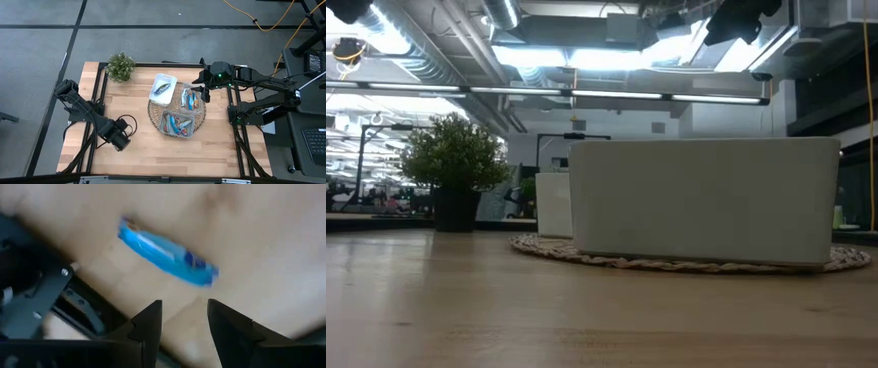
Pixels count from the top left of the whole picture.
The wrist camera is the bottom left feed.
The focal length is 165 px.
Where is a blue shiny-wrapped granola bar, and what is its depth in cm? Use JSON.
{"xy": [168, 253], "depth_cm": 18.8}
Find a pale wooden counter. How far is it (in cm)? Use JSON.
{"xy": [264, 245], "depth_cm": 19.7}
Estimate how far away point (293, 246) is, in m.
0.194
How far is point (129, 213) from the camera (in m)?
0.201
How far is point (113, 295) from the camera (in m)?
0.254
